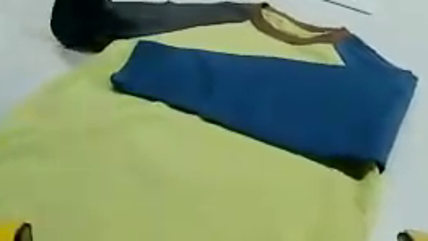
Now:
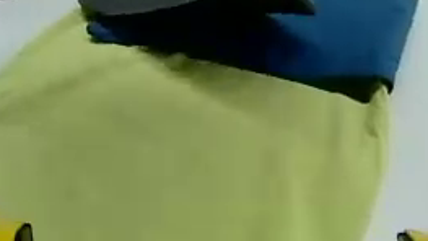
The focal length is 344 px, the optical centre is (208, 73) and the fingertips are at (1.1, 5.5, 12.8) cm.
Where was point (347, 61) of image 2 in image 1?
[346, 140]
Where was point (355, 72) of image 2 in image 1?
[352, 152]
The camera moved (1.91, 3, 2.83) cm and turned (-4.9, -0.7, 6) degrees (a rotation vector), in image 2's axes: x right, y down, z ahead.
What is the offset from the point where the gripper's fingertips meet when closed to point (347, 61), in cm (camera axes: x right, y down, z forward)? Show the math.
Same point in image 1: (346, 140)
Lens distortion: too large to triangulate
Depth by eye ≈ 25.0 cm
Right of the camera ≈ 10.8 cm
Down from the camera ≈ -0.9 cm
Offset = (right, down, depth) − fingertips = (10.8, -0.9, 25.0) − (1.1, 5.5, 12.8) = (9.7, -6.4, 12.2) cm
If I closed now, would that point be between the fingertips? no
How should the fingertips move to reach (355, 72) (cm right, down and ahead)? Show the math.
Same point in image 1: (352, 152)
Lens distortion: too large to triangulate
Depth by eye ≈ 23.7 cm
Right of the camera ≈ 10.9 cm
Down from the camera ≈ -0.1 cm
Offset = (right, down, depth) − fingertips = (10.9, -0.1, 23.7) − (1.1, 5.5, 12.8) = (9.8, -5.6, 10.9) cm
If I closed now, would that point be between the fingertips? no
